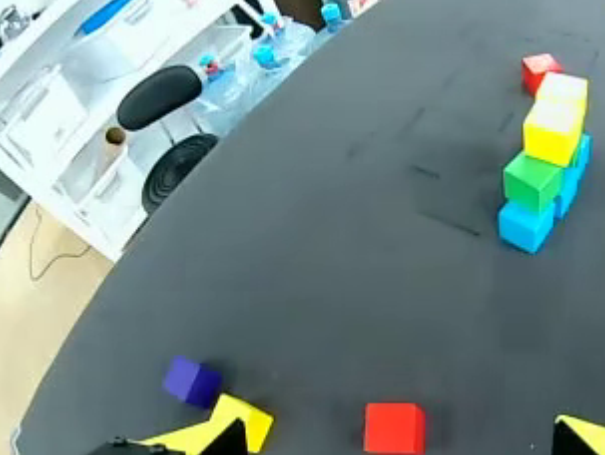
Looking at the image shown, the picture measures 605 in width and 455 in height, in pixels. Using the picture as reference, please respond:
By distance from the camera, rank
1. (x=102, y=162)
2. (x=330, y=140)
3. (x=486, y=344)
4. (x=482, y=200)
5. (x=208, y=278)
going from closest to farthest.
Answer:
1. (x=486, y=344)
2. (x=482, y=200)
3. (x=208, y=278)
4. (x=330, y=140)
5. (x=102, y=162)

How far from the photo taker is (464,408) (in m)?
0.232

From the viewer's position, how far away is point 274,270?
358mm

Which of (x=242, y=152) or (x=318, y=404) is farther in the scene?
(x=242, y=152)

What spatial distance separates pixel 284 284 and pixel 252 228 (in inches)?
3.02

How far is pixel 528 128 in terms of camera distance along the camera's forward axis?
0.752ft

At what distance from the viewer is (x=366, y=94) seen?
44.6cm

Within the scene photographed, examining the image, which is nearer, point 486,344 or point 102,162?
point 486,344

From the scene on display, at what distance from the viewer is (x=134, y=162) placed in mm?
1507

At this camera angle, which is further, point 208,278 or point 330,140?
point 330,140

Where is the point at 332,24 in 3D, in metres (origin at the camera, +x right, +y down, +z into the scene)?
(0.069, -0.671, 1.280)

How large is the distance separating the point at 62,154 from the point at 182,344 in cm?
122.5

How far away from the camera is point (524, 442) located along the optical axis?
20.2cm

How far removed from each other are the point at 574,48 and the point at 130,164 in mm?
1448

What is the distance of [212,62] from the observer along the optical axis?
139.6cm

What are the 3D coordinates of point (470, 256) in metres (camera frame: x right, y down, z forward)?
(0.121, 0.020, 0.288)

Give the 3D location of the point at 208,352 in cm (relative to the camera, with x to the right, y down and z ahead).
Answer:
(-8.2, 10.2, 34.0)

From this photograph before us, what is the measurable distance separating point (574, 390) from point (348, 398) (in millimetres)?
151

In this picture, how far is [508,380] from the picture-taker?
8.99 inches

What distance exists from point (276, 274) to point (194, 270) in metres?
0.095

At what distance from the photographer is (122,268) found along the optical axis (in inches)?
17.94

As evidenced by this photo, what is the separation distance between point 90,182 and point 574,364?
159.0 centimetres

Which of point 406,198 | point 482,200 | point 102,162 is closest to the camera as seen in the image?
point 482,200
